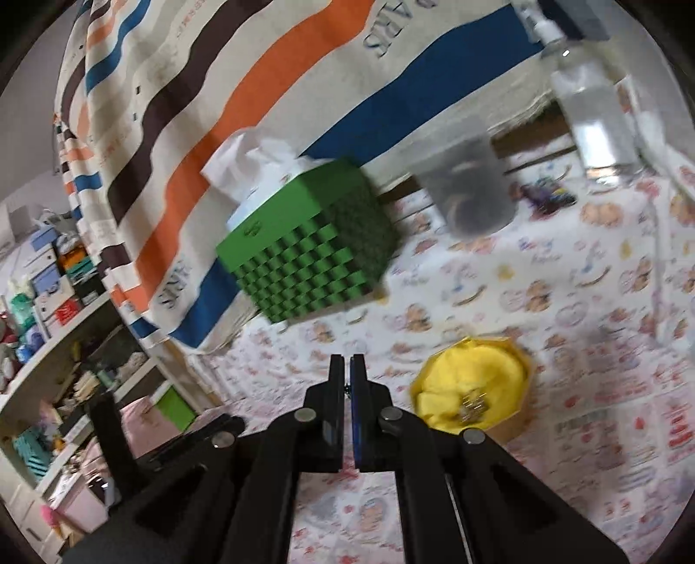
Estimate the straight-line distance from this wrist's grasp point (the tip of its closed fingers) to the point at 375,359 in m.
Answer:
0.23

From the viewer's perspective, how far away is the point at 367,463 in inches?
2.57

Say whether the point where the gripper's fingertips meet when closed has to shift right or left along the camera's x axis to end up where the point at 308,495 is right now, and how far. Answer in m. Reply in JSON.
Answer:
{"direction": "left", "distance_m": 0.042}

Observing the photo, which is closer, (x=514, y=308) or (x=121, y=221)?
(x=514, y=308)

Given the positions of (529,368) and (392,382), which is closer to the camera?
(529,368)

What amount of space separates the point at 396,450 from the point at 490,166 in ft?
0.75

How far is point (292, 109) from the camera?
27.0cm

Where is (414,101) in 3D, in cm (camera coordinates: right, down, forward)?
(7.8, -21.8, 23.8)

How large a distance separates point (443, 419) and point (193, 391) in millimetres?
1518

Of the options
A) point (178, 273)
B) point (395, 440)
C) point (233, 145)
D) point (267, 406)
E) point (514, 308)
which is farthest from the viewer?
point (267, 406)

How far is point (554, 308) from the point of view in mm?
203

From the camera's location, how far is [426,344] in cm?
29.3

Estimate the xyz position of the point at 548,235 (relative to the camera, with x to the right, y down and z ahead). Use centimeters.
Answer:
(16.7, -4.8, 16.9)

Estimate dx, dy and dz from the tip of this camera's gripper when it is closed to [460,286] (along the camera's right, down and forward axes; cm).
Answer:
(10.8, -4.3, 10.9)

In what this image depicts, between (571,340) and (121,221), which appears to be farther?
(121,221)

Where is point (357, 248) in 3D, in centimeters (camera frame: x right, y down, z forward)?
(1.2, -4.3, 25.4)

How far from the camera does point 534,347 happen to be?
23.5cm

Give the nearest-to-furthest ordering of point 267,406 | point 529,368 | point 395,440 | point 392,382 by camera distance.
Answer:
point 395,440, point 529,368, point 392,382, point 267,406

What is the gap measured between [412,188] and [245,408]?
0.50 m

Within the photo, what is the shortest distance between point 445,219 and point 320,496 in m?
0.32

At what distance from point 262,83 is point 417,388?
1.337 feet

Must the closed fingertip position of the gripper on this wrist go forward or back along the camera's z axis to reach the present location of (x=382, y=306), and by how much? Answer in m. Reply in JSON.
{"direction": "forward", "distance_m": 0.158}

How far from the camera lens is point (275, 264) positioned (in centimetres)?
28.5

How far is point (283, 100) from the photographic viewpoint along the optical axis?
26.3cm

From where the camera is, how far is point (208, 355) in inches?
23.39

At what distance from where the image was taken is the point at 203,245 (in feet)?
1.19

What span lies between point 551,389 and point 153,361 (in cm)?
159.3
